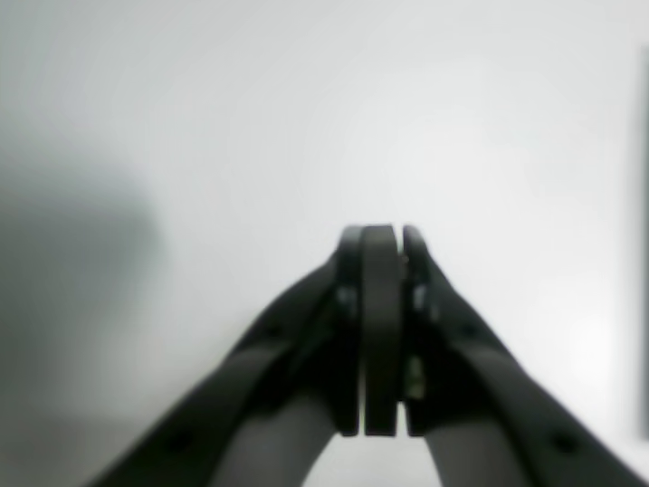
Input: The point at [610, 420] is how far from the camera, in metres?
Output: around 0.182 metres
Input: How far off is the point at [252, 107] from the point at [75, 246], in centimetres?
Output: around 8.2 centimetres
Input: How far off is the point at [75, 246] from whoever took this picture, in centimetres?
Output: around 18.8 centimetres
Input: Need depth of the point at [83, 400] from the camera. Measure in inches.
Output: around 7.3 inches
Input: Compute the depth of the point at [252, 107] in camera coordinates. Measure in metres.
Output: around 0.192 metres
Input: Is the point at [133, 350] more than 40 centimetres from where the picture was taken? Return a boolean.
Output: false
